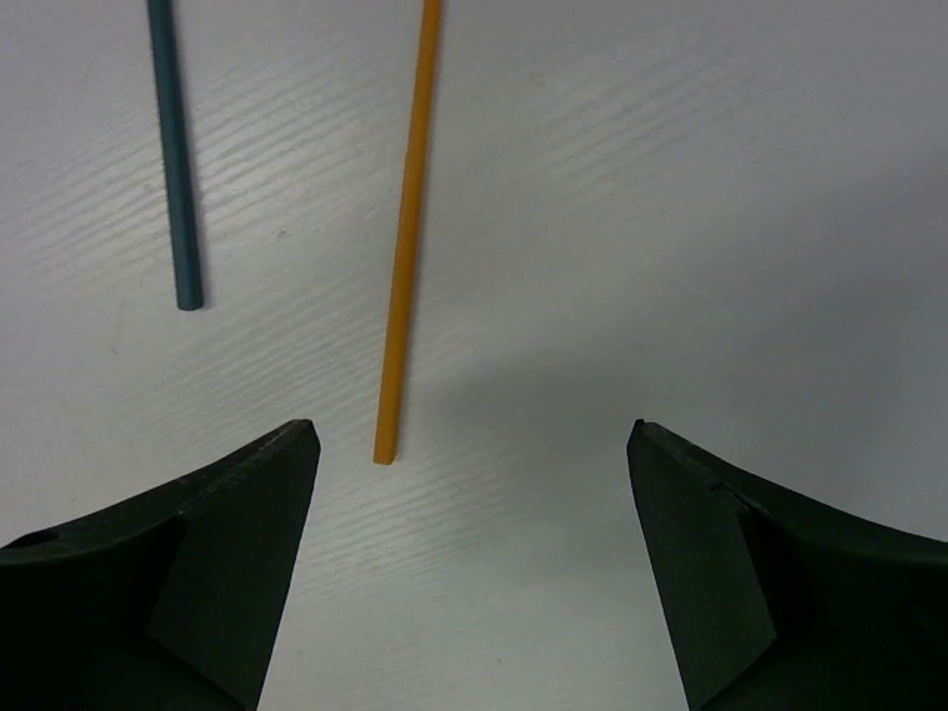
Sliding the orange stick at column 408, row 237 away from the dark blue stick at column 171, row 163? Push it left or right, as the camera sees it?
right
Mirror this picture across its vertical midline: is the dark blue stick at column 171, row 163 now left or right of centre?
right
